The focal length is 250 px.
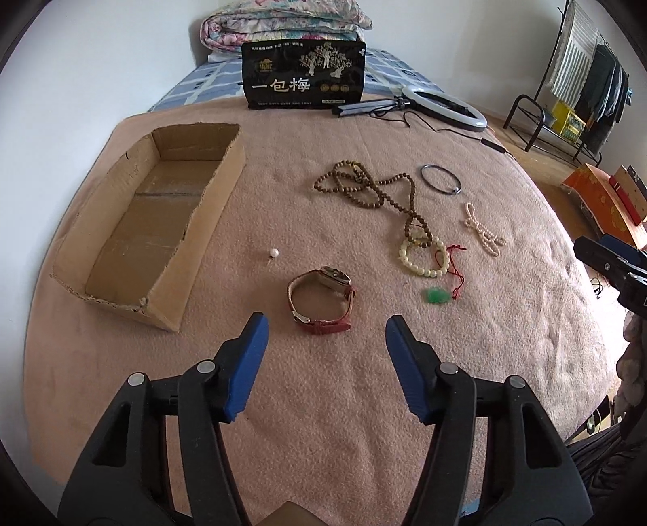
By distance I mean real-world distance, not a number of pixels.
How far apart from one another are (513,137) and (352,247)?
2002mm

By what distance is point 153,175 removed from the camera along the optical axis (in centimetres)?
29.6

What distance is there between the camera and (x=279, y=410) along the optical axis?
17.0 cm

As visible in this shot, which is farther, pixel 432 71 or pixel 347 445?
pixel 432 71

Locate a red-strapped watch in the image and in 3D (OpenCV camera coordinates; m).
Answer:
[322, 300], at (-0.002, 0.041, 0.225)

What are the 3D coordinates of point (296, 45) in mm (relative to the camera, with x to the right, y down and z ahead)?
(-52, -385, 335)

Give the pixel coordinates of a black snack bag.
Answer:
[303,75]

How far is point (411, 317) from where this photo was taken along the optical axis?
221mm

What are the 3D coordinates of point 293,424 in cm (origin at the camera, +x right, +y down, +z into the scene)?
(-2.5, 13.5, 16.5)

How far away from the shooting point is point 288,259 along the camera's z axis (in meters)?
0.246

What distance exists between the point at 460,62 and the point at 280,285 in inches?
78.41

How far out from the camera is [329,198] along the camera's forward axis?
0.299m

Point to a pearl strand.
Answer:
(483, 235)

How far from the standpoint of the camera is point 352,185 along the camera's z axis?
31.7 cm

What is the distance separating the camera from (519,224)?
1.023ft

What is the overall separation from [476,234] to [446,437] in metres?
0.306

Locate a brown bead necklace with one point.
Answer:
(368,192)

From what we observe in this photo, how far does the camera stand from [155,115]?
421 millimetres

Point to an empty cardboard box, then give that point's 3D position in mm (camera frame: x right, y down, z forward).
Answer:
(150, 215), at (-222, -51, 260)

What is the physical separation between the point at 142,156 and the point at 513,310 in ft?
1.780

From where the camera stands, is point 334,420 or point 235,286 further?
point 235,286

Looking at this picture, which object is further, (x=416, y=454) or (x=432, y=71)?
(x=432, y=71)

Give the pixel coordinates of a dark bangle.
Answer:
(441,180)
